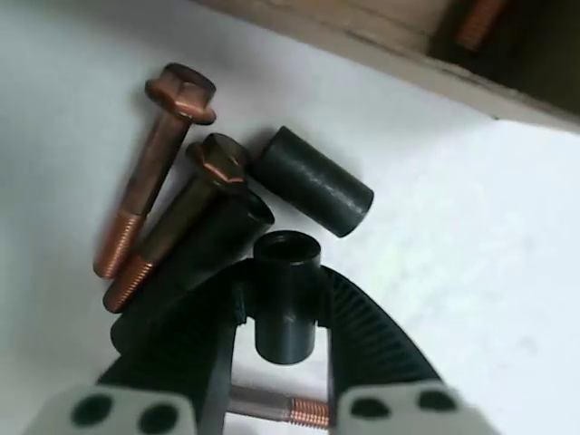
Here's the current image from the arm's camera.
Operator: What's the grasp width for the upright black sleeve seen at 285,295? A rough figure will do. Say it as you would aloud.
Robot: two centimetres
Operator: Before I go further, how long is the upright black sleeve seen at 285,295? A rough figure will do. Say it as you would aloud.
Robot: four centimetres
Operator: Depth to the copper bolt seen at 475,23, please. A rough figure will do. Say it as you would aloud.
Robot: eleven centimetres
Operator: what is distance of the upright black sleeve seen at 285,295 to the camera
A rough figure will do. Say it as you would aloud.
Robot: eleven centimetres
